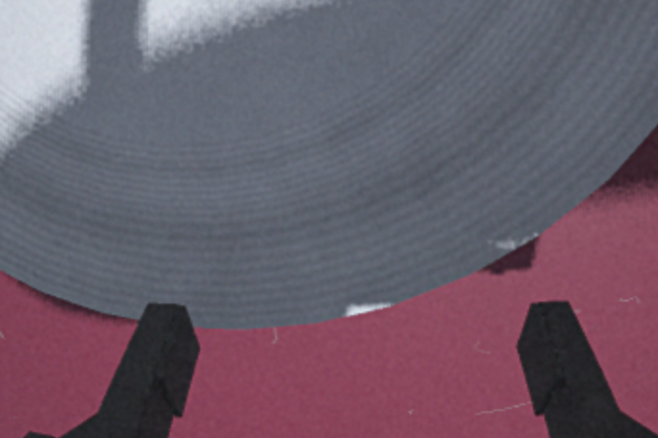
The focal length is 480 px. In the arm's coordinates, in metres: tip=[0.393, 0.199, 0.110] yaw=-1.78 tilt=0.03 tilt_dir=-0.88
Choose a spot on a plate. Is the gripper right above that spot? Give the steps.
Plate: at (260, 22)
Where the gripper would land: (357, 283)
Offset right in the picture: about -0.020 m
Offset up in the picture: about 0.064 m
Picture right, in the arm's axes = (cos(yaw), sin(yaw)) = (cos(-1.78), sin(-1.78)) = (-0.208, -0.978)
Picture up, in the arm's axes = (-sin(yaw), cos(yaw)) = (0.978, -0.208)
Move = offset right * picture right + offset up * picture up = -0.020 * (-0.208, -0.978) + 0.064 * (0.978, -0.208) = (0.067, 0.006) m
Goal = tip + move = (0.393, 0.199) + (0.067, 0.006) = (0.460, 0.205) m
Length of the move = sqrt(0.067^2 + 0.006^2) = 0.067 m
Lined up (within 0.02 m)? 0.067 >= 0.02, so no
